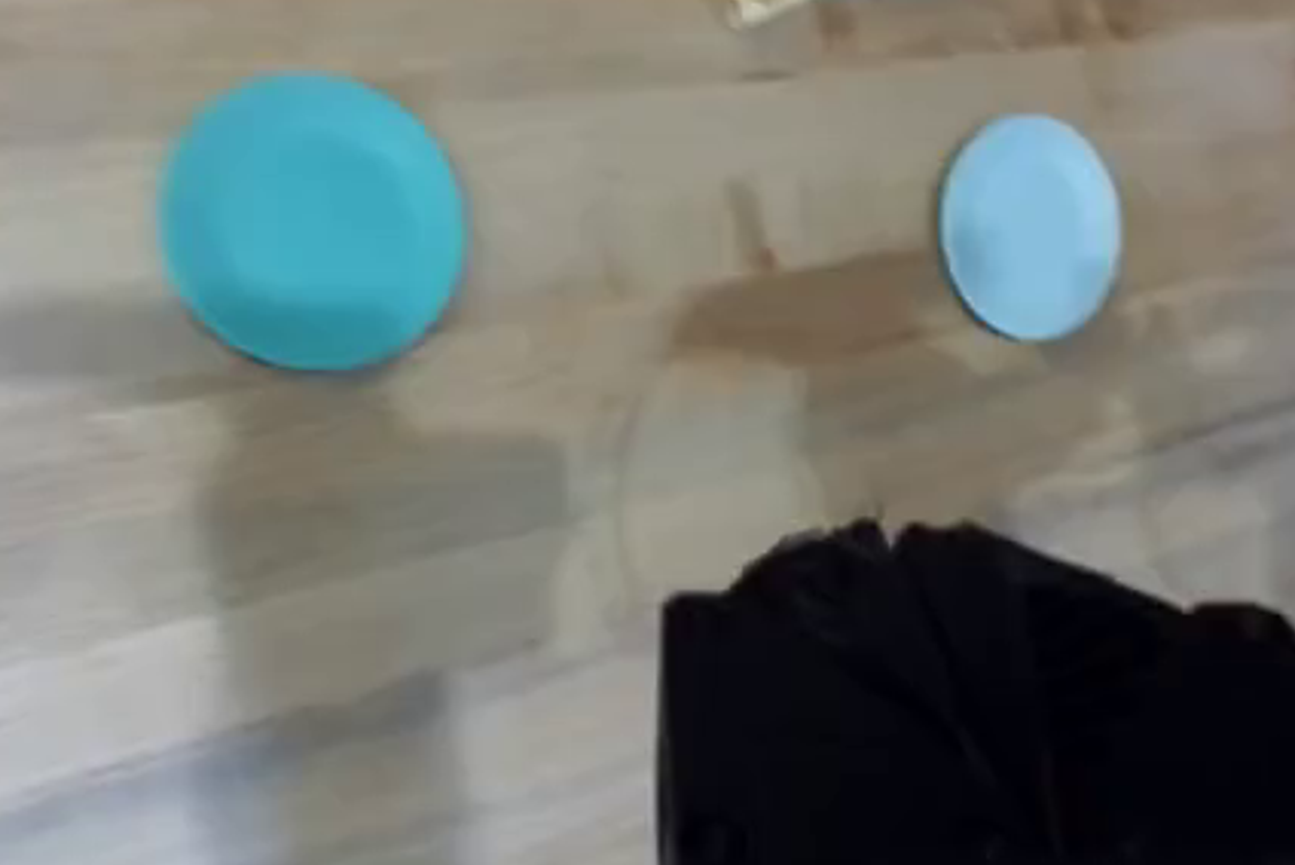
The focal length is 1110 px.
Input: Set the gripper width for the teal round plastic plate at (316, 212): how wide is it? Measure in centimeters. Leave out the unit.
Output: 11.2
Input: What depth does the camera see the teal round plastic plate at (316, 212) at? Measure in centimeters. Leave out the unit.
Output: 43.3
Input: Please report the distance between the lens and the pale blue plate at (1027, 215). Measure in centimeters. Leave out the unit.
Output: 56.9
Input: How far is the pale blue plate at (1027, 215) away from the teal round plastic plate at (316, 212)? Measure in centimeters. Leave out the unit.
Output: 35.3
